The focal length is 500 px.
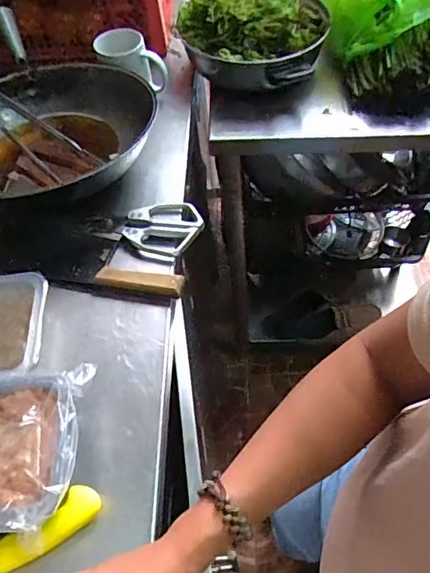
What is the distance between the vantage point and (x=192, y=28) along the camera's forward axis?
0.813m

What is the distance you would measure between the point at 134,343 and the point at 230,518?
11.60 inches

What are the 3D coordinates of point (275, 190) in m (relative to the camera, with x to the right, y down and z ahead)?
(0.147, -0.231, 1.200)

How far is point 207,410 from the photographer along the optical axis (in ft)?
4.593

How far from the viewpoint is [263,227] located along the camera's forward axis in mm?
1314

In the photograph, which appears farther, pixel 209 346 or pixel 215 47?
pixel 209 346

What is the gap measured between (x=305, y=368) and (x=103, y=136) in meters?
0.854

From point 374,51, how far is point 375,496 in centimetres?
71.7

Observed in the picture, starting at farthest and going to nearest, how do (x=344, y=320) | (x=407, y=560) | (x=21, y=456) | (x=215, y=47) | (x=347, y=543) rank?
(x=344, y=320) > (x=215, y=47) > (x=21, y=456) > (x=347, y=543) > (x=407, y=560)

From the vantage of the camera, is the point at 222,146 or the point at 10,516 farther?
the point at 222,146

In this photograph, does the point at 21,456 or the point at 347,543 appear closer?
the point at 347,543

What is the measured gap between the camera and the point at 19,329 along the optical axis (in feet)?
1.921

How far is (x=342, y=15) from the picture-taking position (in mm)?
814

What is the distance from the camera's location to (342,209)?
1.267 m

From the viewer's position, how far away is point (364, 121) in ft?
2.687

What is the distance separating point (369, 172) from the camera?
1164 millimetres

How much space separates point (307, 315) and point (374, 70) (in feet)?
2.561

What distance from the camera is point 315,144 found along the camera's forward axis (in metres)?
0.835

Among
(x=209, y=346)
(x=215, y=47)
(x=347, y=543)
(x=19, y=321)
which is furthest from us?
(x=209, y=346)

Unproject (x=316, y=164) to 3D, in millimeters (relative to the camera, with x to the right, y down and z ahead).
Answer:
(233, -279, 1129)

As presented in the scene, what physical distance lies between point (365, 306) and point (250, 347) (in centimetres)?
34.6

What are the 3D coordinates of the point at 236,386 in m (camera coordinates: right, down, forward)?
(0.064, 0.284, 1.418)

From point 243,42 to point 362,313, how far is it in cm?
78.8
